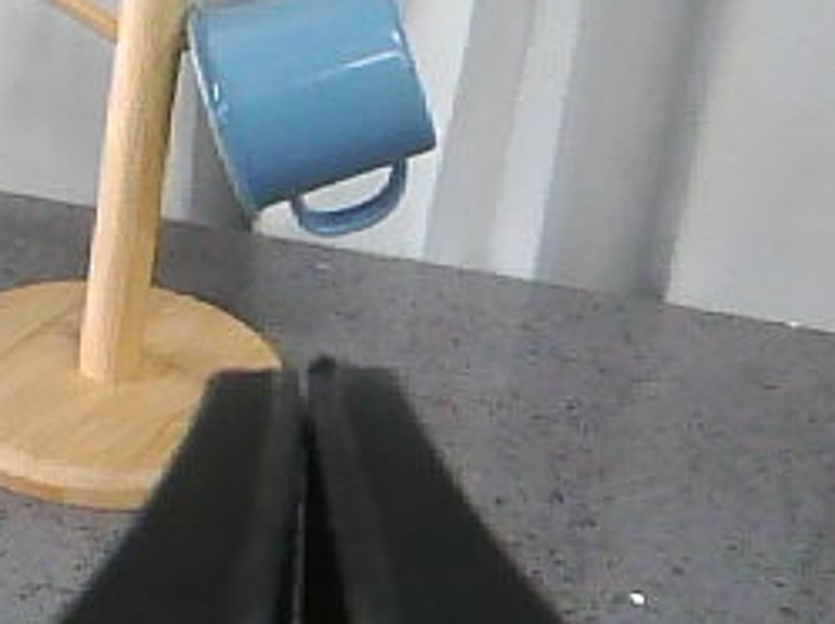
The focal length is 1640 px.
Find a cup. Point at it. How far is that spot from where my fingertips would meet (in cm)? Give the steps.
Where the fingertips would meet: at (330, 538), depth ≈ 11.7 cm
Cup: at (303, 68), depth ≈ 51.8 cm
Forward = object depth - fingertip depth = 51.8 - 11.7 = 40.1 cm
Right of the fingertips ≈ -0.6 cm
Down from the fingertips ≈ -3.9 cm
Distance = √(forward² + right² + down²) = √(40.1² + (-0.6)² + (-3.9)²) = 40.3 cm
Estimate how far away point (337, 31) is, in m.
0.52
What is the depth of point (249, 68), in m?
0.52
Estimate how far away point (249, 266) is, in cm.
69.1
